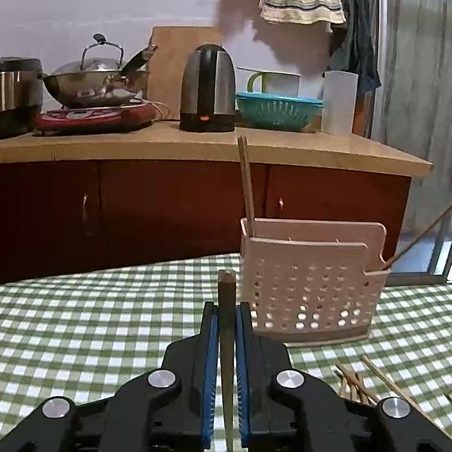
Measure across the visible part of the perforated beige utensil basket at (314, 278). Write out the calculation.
Actual size ≈ 15.2 cm
Opposite edges: (312, 341), (315, 220)
Size in the image = √((315 − 312)² + (341 − 220)²) = 121 px
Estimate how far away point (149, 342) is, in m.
0.396
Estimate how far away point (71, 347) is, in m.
0.369
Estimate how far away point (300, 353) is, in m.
0.392
